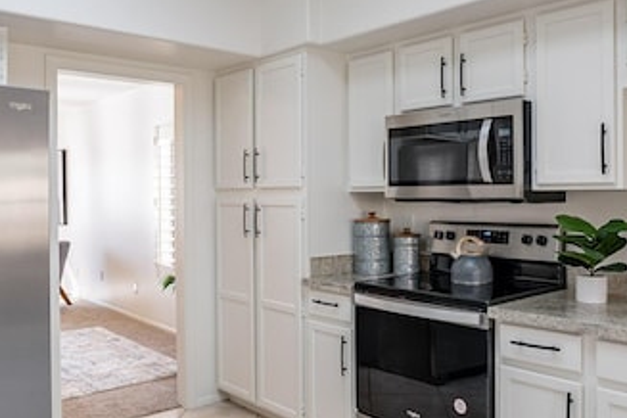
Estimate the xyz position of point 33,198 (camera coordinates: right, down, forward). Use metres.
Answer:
(-1.14, -0.04, 2.54)

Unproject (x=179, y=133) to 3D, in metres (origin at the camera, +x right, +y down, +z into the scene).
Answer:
(-0.85, -0.48, 3.94)

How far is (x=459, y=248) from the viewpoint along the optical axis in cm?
297

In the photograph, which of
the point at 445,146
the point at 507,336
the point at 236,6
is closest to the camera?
the point at 507,336

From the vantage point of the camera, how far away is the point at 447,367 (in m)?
2.56

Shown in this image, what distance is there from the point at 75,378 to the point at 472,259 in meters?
3.27

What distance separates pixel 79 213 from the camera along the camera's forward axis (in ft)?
26.4

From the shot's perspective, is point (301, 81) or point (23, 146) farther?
point (301, 81)

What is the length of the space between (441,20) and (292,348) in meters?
1.90

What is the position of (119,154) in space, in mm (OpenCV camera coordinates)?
(-2183, -616, 7003)

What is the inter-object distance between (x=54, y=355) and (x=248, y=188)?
143 centimetres

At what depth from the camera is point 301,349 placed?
3.36 meters

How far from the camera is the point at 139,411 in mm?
3915

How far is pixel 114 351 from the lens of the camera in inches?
211

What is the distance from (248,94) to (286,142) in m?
0.46

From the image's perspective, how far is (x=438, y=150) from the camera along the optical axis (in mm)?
2900

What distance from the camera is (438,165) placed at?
114 inches

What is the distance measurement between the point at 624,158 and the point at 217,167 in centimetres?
245

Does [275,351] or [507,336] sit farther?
[275,351]

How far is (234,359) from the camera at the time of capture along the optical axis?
388 cm

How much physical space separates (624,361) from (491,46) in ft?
4.83

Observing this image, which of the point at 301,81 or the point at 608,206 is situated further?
the point at 301,81

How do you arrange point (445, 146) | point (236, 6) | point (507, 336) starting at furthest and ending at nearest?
point (236, 6) → point (445, 146) → point (507, 336)
